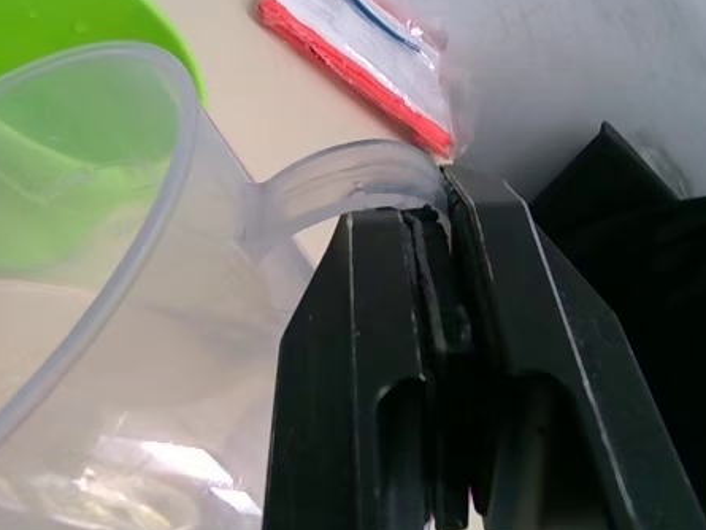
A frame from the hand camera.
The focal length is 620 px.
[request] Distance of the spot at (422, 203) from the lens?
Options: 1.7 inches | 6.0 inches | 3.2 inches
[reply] 3.2 inches
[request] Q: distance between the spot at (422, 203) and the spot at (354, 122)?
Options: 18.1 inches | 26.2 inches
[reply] 18.1 inches
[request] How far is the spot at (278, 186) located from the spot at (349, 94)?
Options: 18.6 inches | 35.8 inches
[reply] 18.6 inches
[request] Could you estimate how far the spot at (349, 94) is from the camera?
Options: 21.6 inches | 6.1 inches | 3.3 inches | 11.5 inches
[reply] 21.6 inches
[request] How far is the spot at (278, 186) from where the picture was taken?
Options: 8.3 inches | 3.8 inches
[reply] 3.8 inches
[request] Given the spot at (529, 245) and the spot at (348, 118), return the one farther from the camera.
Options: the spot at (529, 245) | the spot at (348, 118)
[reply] the spot at (348, 118)
